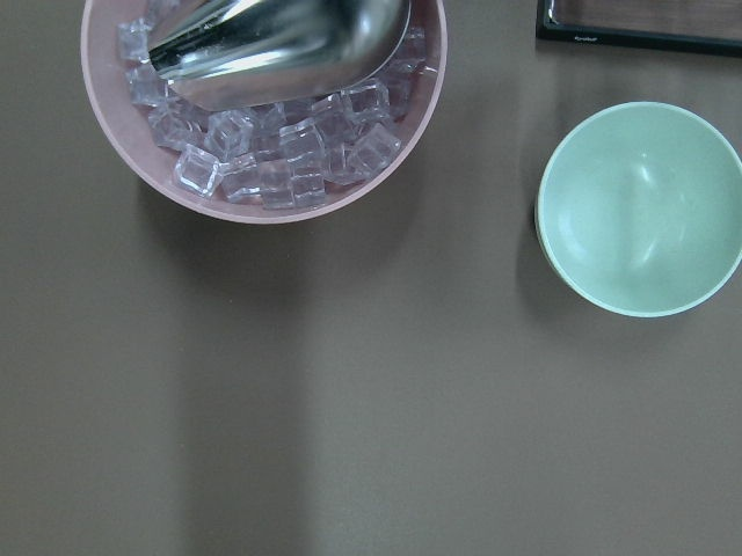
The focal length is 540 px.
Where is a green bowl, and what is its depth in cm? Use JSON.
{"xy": [640, 199], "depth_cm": 38.7}
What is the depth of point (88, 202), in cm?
38.9
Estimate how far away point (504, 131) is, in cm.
39.5
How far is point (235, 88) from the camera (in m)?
0.307
